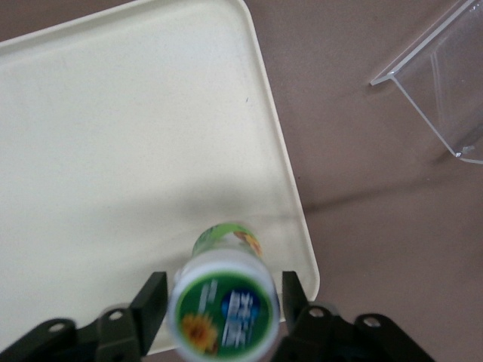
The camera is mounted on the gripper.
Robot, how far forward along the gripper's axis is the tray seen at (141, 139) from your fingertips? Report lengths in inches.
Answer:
3.4 inches
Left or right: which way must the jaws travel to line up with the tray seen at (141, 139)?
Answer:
left
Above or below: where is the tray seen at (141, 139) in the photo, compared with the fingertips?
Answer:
above
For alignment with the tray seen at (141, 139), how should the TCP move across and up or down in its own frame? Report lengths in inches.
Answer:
2.9 inches left; 3.0 inches up
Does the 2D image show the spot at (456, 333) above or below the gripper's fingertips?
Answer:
below
